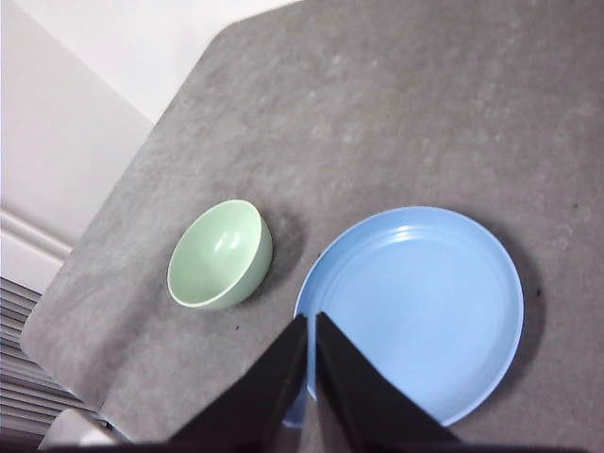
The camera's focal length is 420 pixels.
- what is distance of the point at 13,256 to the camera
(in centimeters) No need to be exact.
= 130
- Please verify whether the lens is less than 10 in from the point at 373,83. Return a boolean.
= false
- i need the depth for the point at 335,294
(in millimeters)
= 413
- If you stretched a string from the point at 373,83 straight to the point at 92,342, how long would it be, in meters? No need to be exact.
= 0.53
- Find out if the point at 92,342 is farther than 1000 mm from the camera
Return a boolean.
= false
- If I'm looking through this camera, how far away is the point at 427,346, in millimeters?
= 347
